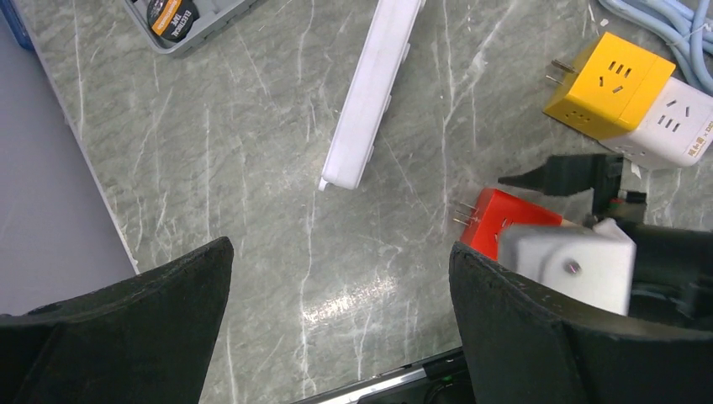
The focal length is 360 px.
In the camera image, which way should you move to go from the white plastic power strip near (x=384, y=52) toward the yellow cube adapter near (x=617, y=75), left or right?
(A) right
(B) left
(A) right
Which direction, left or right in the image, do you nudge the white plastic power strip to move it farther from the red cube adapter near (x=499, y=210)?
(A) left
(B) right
(A) left
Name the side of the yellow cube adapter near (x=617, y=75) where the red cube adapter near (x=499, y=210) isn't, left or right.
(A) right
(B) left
(A) right
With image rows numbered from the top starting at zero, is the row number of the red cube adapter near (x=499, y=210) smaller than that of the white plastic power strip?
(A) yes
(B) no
(B) no
